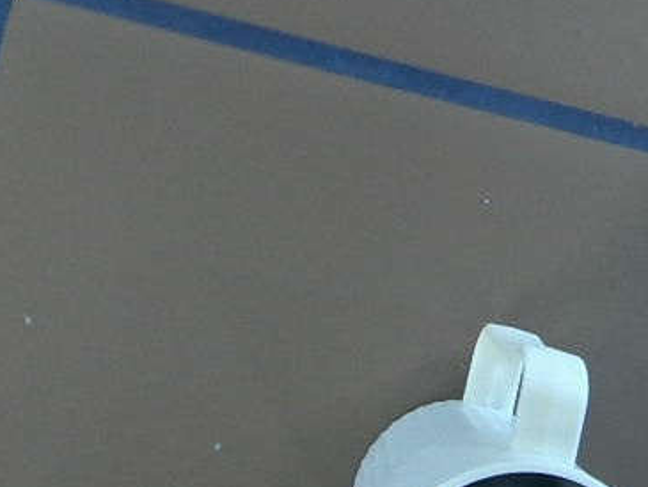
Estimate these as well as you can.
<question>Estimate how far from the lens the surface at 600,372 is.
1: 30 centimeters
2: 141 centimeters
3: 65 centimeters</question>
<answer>1</answer>
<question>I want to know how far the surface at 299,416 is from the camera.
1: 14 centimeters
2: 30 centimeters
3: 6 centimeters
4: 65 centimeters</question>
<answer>2</answer>
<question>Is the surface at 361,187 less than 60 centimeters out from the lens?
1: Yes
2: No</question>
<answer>1</answer>
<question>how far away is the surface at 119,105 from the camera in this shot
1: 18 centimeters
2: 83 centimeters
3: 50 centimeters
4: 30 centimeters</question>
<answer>4</answer>
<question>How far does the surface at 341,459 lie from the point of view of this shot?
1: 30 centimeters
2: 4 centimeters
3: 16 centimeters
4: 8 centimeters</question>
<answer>1</answer>
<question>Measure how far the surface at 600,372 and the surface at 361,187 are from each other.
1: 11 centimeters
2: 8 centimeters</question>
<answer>1</answer>
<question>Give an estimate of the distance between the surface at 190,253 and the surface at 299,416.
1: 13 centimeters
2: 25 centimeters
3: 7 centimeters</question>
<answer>3</answer>
